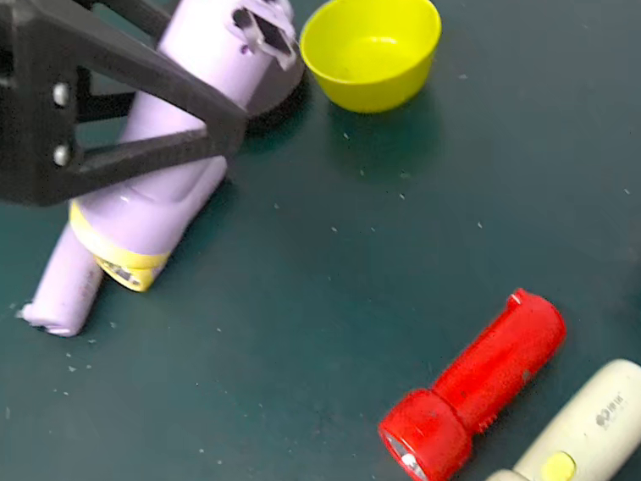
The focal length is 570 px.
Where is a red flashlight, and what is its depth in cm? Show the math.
Position in the image: (430, 427)
Opposite edges: (400, 464), (555, 309)
Size in the image = √((555 - 400)² + (464 - 309)²) = 219 px
Real size ≈ 12.2 cm
Distance = focal length × real size / size in the image = 570 × 12.2 / 219 = 31.8 cm
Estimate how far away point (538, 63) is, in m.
0.477
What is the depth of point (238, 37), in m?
0.207
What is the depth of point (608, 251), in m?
0.378
